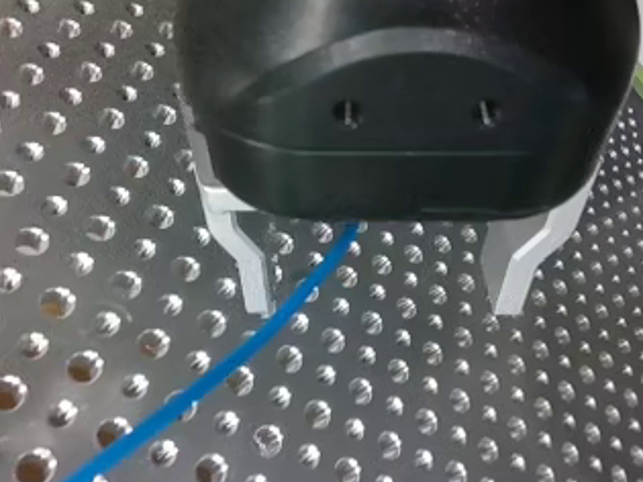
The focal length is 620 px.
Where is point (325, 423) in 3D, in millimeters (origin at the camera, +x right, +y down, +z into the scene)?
(1, 59, 198)

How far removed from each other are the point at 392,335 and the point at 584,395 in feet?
0.34

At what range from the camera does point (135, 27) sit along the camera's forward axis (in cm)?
24.5

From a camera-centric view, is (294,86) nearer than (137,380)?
Yes

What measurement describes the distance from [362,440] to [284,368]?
0.04 meters

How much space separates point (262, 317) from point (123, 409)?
5.4cm

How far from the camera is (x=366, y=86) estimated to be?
0.07 m

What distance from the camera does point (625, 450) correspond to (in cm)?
26.6

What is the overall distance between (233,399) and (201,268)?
0.04 metres

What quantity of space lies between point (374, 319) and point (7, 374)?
4.89 inches

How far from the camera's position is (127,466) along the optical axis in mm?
162

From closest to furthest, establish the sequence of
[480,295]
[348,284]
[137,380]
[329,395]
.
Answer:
[137,380]
[329,395]
[348,284]
[480,295]

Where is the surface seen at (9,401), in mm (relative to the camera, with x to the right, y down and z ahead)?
(-78, 40, 157)

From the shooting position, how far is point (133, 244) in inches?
7.73

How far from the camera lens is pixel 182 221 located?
0.689ft

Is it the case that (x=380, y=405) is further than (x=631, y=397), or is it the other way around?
(x=631, y=397)

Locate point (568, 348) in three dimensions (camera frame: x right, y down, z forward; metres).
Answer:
(0.113, 0.049, 0.281)

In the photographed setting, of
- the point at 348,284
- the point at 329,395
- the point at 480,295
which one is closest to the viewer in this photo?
the point at 329,395

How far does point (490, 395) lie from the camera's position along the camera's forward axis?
0.792ft

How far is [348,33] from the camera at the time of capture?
0.234ft

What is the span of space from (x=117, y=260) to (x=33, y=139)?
0.05 meters

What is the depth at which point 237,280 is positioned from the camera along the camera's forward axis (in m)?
0.21

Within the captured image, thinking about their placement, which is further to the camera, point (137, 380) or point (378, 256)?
point (378, 256)
